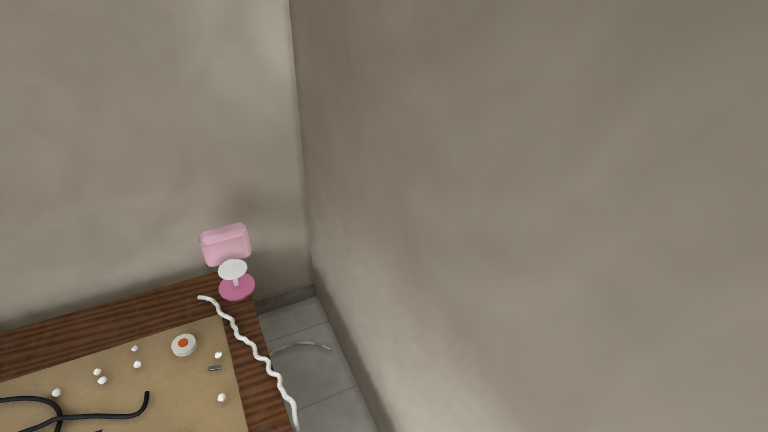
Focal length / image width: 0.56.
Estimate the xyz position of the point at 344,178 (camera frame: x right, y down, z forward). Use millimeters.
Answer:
(-161, -153, 1774)

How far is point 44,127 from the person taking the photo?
1753 mm

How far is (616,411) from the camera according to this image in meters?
0.720

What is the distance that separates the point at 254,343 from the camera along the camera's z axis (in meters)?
1.902

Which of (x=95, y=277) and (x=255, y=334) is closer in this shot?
(x=255, y=334)

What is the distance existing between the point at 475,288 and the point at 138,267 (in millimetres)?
2020

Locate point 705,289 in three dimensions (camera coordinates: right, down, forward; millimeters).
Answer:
(393, 90, 533)

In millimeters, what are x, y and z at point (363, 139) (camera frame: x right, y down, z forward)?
(-69, -257, 1466)

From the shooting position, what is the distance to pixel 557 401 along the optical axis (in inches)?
33.77

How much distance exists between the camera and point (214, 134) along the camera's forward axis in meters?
2.079

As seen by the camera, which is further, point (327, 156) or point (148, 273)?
point (148, 273)

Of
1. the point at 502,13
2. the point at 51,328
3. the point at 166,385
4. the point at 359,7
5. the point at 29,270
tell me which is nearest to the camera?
the point at 502,13

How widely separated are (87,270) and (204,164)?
82.5 centimetres

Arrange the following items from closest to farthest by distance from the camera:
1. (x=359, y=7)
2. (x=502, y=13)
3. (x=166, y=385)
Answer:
(x=502, y=13)
(x=359, y=7)
(x=166, y=385)

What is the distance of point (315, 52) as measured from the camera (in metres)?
1.705

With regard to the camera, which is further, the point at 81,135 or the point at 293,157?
the point at 293,157

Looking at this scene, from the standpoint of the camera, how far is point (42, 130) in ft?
5.762

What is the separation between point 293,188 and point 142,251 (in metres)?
0.850

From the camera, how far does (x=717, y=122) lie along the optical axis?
474 mm

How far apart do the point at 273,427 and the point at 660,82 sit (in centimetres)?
166.1

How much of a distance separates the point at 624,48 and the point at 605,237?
0.265 meters

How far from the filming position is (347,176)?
173.1 cm

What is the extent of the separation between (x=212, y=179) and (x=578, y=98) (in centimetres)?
196.1
